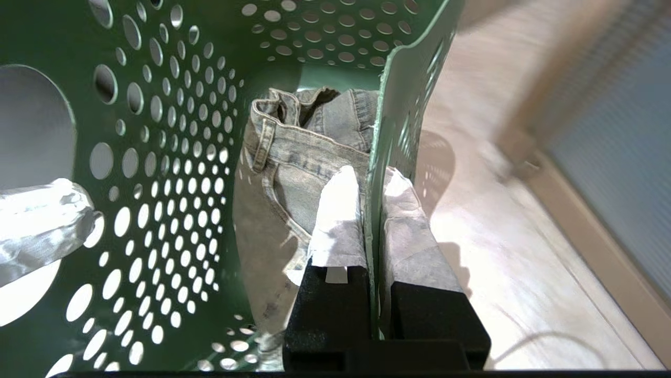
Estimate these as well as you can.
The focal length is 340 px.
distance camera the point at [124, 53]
The camera is separated from the point at [124, 53] by 212mm.
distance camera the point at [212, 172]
The camera is separated from the point at [212, 172] by 309mm.
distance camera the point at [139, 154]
The camera is separated from the point at [139, 154] by 225mm.
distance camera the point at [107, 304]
The camera is separated from the point at [107, 304] by 201mm.
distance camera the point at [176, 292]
The camera is separated from the point at [176, 292] by 257mm.
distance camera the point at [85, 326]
The camera is separated from the point at [85, 326] by 187mm.
